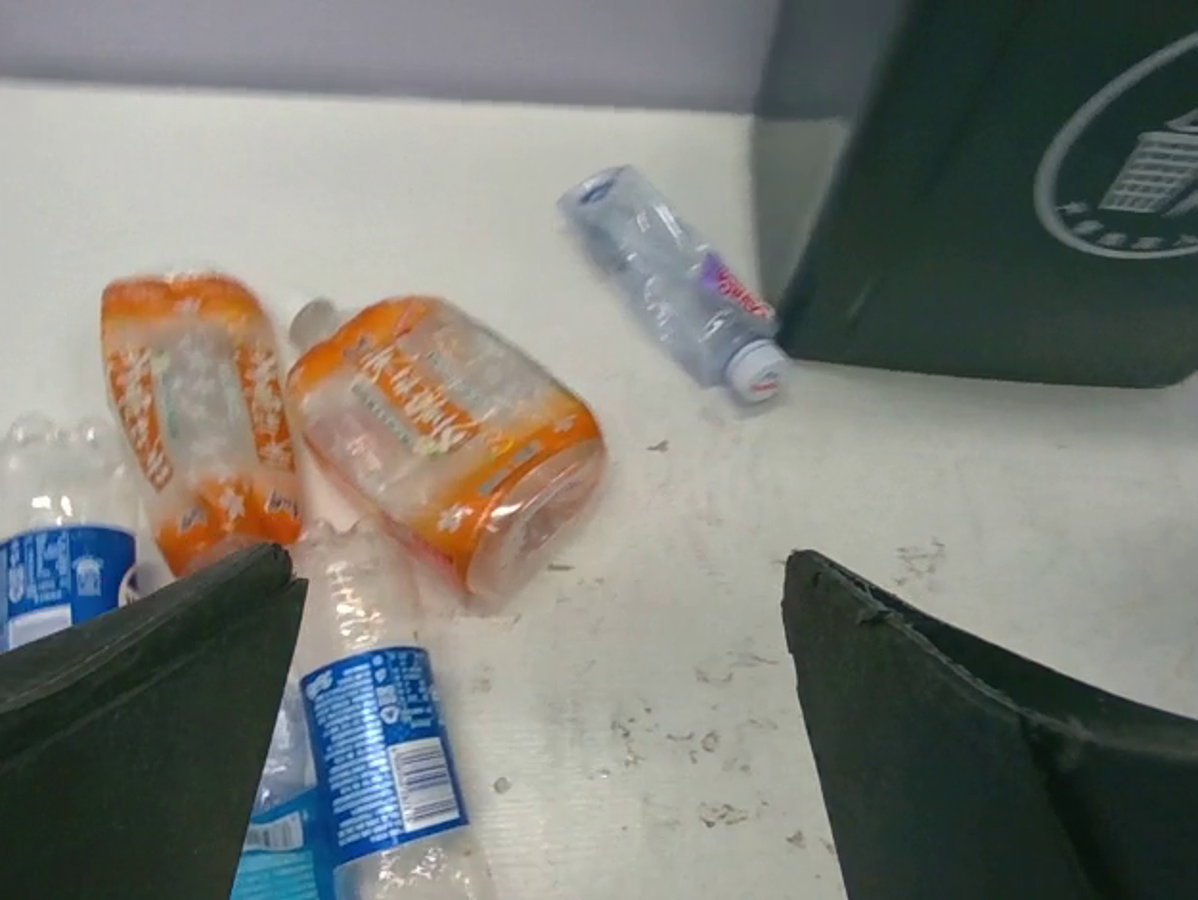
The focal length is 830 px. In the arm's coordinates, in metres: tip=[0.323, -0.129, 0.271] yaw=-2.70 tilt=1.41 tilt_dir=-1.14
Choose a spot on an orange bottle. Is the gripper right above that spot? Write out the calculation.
Orange bottle: pixel (441, 426)
Where the gripper would land: (510, 793)
Gap right in the picture ≈ -0.040 m
Gap up in the picture ≈ 0.153 m
Picture right, in the arm's axes = (cos(yaw), sin(yaw)) = (cos(-2.70), sin(-2.70)) = (-0.904, -0.427)
Picture up, in the arm's axes = (-sin(yaw), cos(yaw)) = (0.427, -0.904)
Move = gap right · picture right + gap up · picture up = -0.040 · (-0.904, -0.427) + 0.153 · (0.427, -0.904) = (0.101, -0.121) m
Goal = tip + move = (0.323, -0.129) + (0.101, -0.121) = (0.424, -0.250) m
Distance to move = √(0.101² + (-0.121)²) = 0.158 m
Lined up (within 0.02 m)? 0.158 ≥ 0.02, so no
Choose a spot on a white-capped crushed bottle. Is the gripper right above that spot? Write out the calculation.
White-capped crushed bottle: pixel (64, 512)
Where the gripper would land: (510, 793)
Gap right in the picture ≈ -0.209 m
Gap up in the picture ≈ 0.109 m
Picture right, in the arm's axes = (cos(yaw), sin(yaw)) = (cos(-2.70), sin(-2.70)) = (-0.904, -0.427)
Picture up, in the arm's axes = (-sin(yaw), cos(yaw)) = (0.427, -0.904)
Move = gap right · picture right + gap up · picture up = -0.209 · (-0.904, -0.427) + 0.109 · (0.427, -0.904) = (0.235, -0.009) m
Goal = tip + move = (0.323, -0.129) + (0.235, -0.009) = (0.558, -0.138) m
Distance to move = √(0.235² + (-0.009)²) = 0.235 m
Lined up (within 0.02 m)? 0.235 ≥ 0.02, so no
